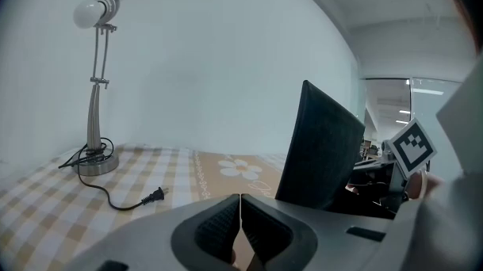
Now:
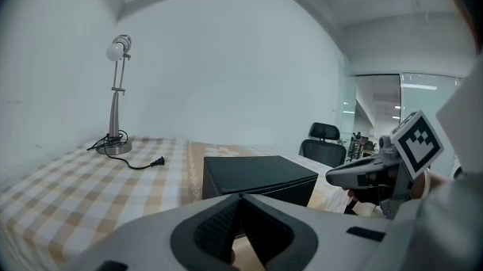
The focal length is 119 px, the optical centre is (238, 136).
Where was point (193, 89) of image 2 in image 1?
[203, 85]
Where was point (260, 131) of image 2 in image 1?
[278, 138]
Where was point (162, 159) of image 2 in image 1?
[160, 192]
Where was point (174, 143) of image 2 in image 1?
[177, 154]
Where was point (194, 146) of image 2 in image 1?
[203, 159]
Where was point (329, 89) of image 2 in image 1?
[343, 93]
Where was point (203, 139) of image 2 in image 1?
[213, 148]
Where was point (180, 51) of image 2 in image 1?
[187, 36]
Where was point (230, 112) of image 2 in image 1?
[246, 115]
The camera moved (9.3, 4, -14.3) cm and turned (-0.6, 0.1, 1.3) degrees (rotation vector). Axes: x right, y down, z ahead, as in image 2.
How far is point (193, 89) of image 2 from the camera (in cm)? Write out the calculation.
In image 1: (203, 85)
Lens distortion: small
With the camera's turn undone = (203, 85) rotated by (0.6, -0.1, -1.3) degrees = (201, 84)
Disparity in x = 201 - 193 = 8 px, too small to triangulate
Depth by eye ≈ 64.3 cm
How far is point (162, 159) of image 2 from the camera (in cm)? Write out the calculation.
In image 1: (160, 192)
Lens distortion: too large to triangulate
Depth by eye ≈ 34.7 cm
